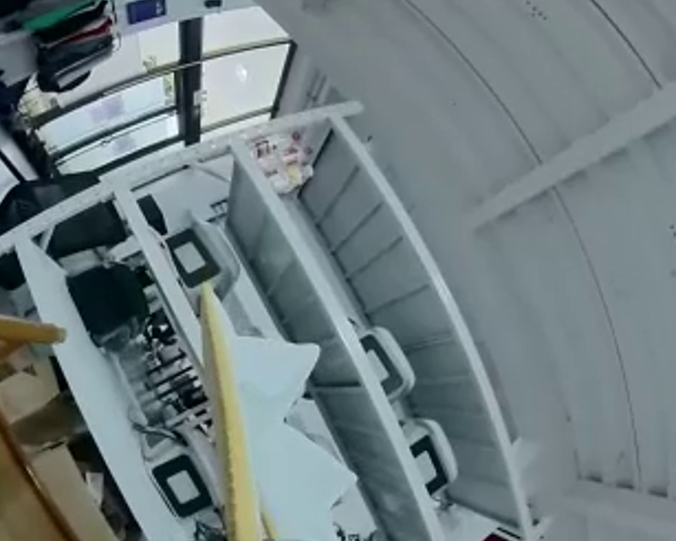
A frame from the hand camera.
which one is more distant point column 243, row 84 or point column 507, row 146 point column 243, row 84
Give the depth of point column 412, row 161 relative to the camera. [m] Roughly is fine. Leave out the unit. 2.3
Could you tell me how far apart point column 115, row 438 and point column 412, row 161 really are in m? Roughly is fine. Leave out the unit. 2.3
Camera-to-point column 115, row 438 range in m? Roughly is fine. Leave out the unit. 0.8
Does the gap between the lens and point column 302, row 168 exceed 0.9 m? Yes
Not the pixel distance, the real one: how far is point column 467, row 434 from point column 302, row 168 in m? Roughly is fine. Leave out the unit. 1.3
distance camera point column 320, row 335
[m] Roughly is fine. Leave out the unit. 1.3
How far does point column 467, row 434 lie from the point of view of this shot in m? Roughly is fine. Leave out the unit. 1.4
